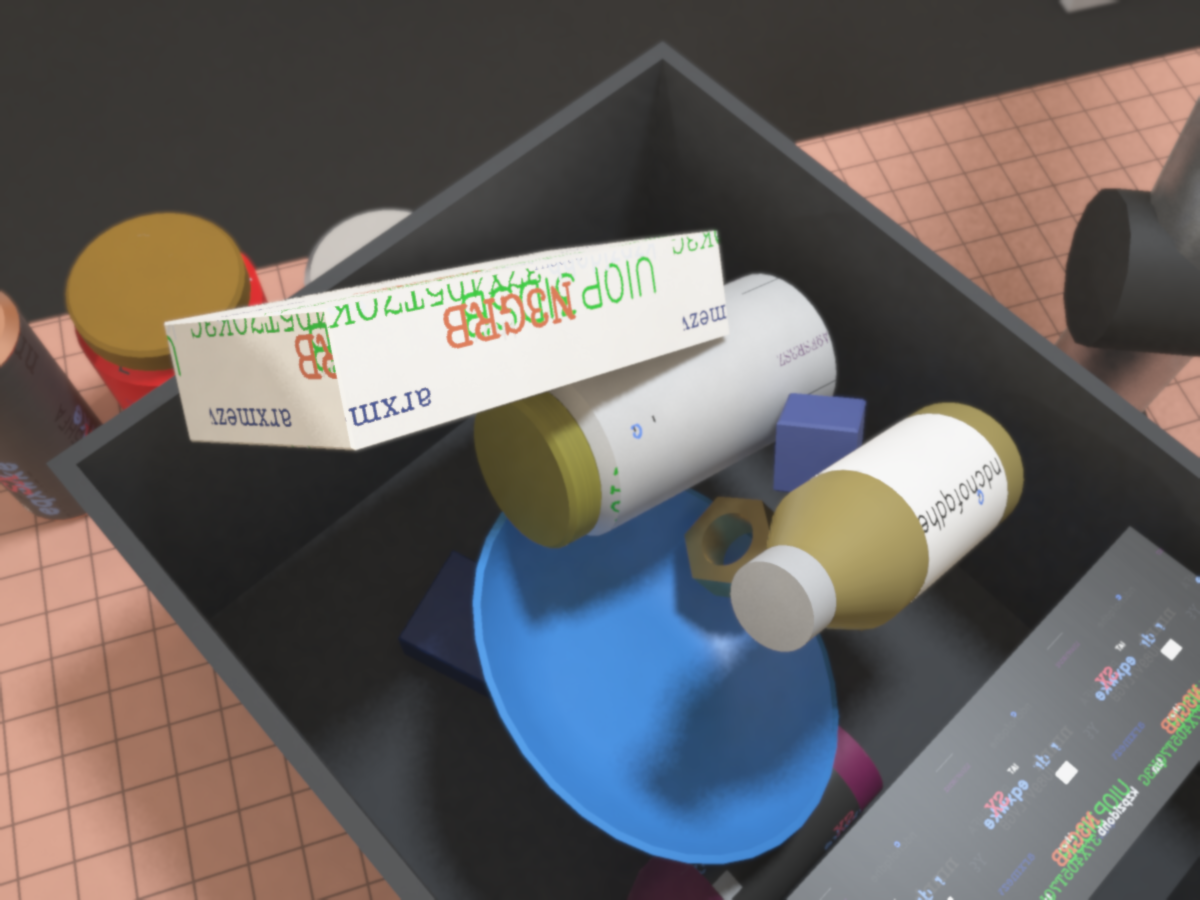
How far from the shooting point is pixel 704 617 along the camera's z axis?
51.7 cm

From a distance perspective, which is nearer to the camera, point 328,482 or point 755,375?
point 755,375

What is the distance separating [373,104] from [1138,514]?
129.8cm

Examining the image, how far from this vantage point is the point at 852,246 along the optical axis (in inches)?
18.71

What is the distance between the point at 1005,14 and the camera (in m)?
1.648

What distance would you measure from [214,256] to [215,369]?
0.536 feet

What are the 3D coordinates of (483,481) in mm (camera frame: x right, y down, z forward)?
(-59, 16, 584)

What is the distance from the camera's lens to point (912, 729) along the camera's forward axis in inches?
20.99

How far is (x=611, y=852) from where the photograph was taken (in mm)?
505

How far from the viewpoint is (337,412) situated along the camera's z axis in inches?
12.52

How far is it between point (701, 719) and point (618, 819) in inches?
3.04

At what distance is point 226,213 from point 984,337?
120.2 centimetres

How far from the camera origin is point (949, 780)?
36.8 centimetres

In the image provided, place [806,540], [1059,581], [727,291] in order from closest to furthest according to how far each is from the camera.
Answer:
[806,540] → [727,291] → [1059,581]

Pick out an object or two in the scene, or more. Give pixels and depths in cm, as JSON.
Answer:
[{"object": "bowl", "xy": [652, 689], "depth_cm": 48.6}, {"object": "block", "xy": [815, 436], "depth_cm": 43.3}]

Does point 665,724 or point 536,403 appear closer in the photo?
point 536,403

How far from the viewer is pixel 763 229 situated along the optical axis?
516mm

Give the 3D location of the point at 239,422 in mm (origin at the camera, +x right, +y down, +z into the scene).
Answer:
(-111, -8, 354)
